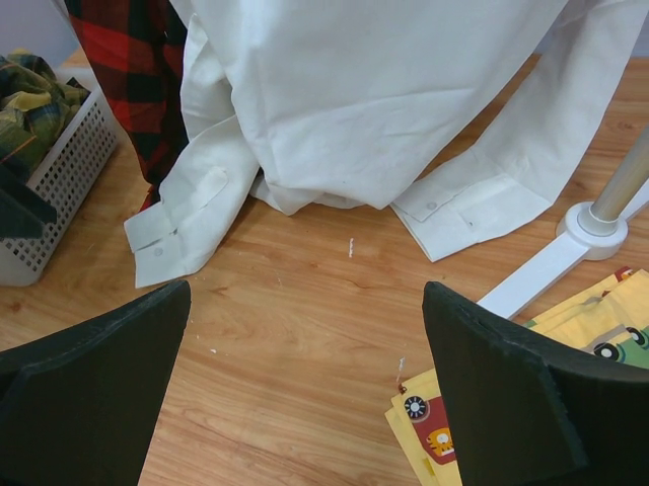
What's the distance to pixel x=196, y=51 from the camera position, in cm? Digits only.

35.6

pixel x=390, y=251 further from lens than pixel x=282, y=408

Yes.

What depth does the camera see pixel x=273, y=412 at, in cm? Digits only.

36.6

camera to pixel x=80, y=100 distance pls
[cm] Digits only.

56.1

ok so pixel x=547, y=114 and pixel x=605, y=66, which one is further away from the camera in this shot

pixel x=547, y=114

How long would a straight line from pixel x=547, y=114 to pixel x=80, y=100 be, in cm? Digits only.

61.2

